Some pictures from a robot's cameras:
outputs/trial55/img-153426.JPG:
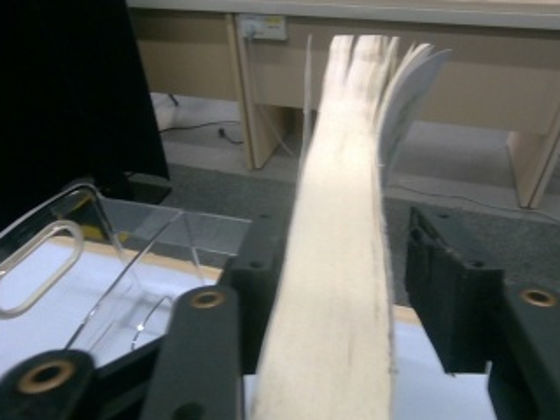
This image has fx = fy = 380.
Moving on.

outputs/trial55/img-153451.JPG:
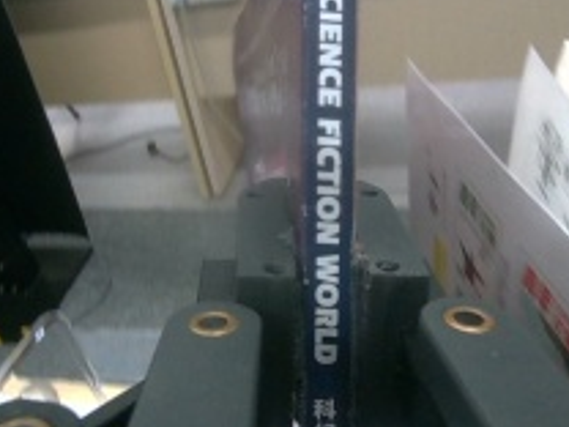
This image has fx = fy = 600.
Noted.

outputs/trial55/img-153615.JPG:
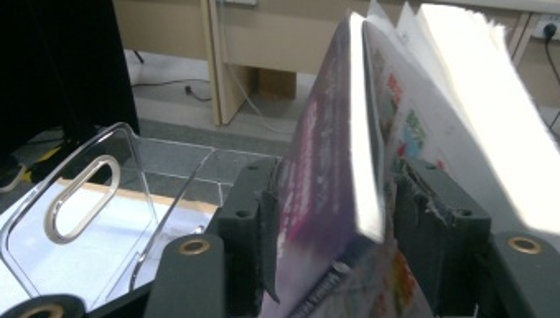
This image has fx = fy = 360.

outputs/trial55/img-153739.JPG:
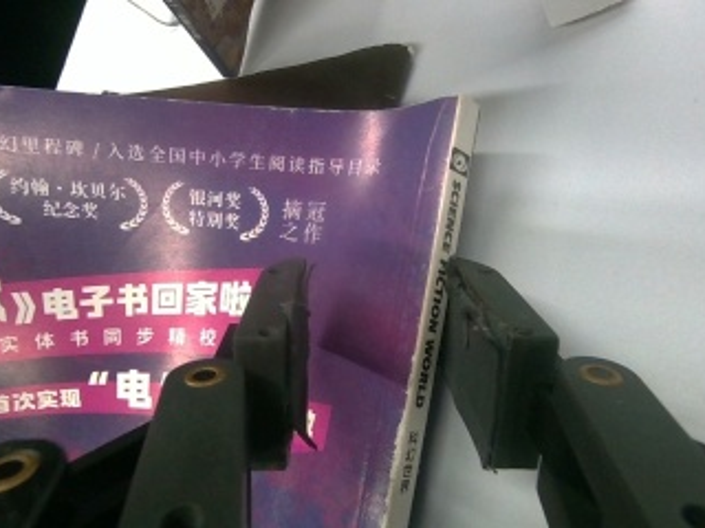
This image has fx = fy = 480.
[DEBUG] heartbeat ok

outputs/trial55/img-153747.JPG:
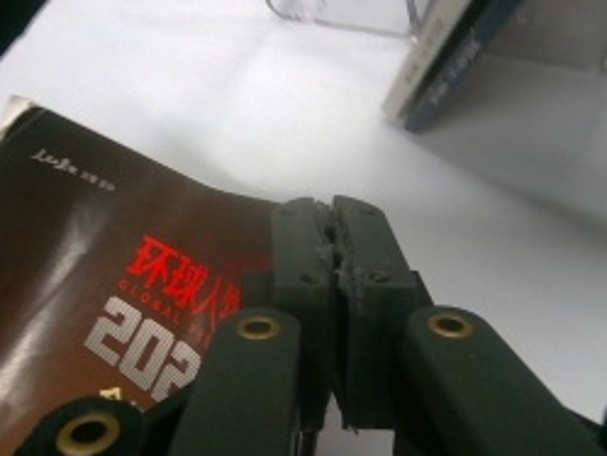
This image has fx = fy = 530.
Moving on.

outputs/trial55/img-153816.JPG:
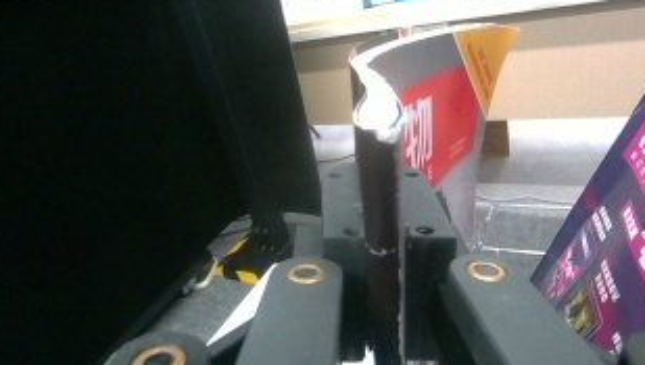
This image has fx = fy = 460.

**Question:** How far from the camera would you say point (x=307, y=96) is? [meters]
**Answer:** 1.81 m

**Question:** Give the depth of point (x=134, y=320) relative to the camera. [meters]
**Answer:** 1.38 m

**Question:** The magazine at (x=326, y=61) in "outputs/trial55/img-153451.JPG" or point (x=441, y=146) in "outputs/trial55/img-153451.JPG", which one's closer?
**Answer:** the magazine at (x=326, y=61) in "outputs/trial55/img-153451.JPG"

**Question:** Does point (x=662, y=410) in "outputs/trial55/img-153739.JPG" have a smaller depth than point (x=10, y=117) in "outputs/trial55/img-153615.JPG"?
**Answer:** yep

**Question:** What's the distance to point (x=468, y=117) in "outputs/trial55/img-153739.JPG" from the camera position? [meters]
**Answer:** 0.09 m

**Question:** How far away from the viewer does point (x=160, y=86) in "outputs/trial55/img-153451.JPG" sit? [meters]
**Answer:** 1.59 m

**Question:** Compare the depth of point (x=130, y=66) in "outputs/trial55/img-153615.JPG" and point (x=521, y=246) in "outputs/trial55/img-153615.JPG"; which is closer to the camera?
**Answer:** point (x=521, y=246) in "outputs/trial55/img-153615.JPG"

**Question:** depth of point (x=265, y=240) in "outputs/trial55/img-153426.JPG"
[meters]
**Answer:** 0.09 m

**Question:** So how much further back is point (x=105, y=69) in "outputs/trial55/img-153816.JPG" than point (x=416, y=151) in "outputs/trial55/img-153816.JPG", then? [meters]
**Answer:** 1.02 m

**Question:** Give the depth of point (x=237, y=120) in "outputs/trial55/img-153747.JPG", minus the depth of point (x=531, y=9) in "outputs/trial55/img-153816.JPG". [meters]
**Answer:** -1.02 m

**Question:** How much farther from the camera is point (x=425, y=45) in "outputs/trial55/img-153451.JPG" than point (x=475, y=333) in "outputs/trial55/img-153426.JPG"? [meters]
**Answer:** 1.31 m

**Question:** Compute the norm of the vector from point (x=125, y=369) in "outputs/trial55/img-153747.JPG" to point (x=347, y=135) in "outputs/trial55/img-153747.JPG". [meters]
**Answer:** 0.13 m

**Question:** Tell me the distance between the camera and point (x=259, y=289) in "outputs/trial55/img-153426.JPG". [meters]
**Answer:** 0.08 m

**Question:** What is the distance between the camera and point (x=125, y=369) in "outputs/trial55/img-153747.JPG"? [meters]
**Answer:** 0.19 m

